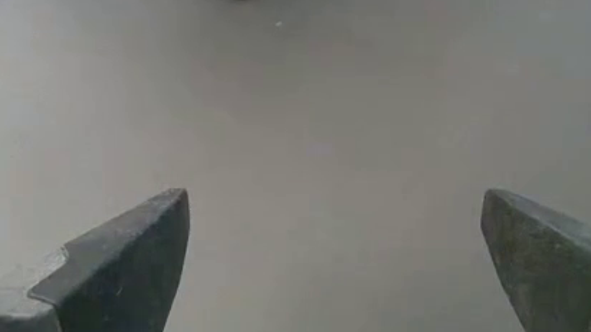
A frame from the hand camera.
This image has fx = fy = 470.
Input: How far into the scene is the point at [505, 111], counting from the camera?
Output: About 9.2 inches.
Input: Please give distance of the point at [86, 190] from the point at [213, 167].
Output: About 3.0 inches.
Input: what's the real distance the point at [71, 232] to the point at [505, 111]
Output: About 9.4 inches.
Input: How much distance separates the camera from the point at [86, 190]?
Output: About 10.3 inches.
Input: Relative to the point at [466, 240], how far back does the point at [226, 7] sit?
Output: About 2.2 inches.
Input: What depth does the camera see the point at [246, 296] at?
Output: About 9.2 inches.
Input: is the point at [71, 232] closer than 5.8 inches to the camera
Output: No.
